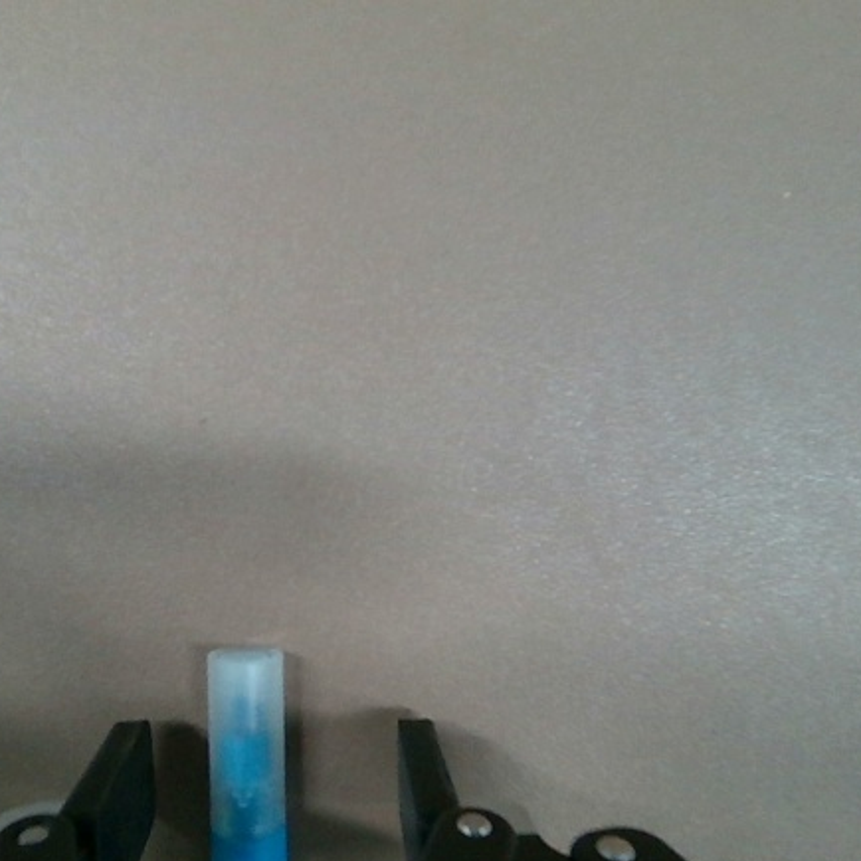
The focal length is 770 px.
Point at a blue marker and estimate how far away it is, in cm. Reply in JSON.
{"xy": [246, 812], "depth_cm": 14.6}
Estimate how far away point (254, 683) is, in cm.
14.9
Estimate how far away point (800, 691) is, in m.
0.15
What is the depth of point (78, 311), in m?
0.16
